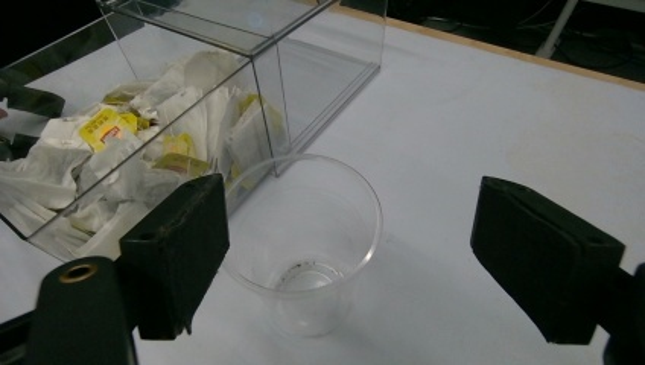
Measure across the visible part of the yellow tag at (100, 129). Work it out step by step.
Physical size ≈ 3.0 cm
Edges: (85, 138), (125, 117)
Size in pixels = √((125 - 85)² + (138 - 117)²) = 45 px
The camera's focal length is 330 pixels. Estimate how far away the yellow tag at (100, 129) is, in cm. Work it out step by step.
Distance from the camera = focal length × physical size / size in pixels = 330 × 3.0 / 45 = 22.0 cm
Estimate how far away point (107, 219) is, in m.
0.157
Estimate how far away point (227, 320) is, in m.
0.202
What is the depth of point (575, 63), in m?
1.450
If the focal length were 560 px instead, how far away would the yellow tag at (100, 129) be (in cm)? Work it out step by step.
Distance from the camera = focal length × physical size / size in pixels = 560 × 3.0 / 45 = 37.3 cm
